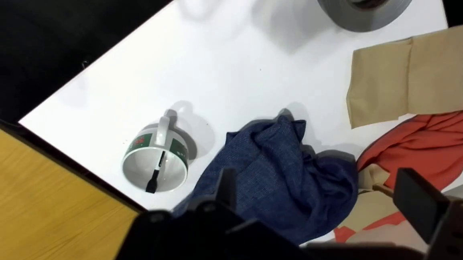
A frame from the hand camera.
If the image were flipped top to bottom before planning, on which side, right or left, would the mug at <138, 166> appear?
left
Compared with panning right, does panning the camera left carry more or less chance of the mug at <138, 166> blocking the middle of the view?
more
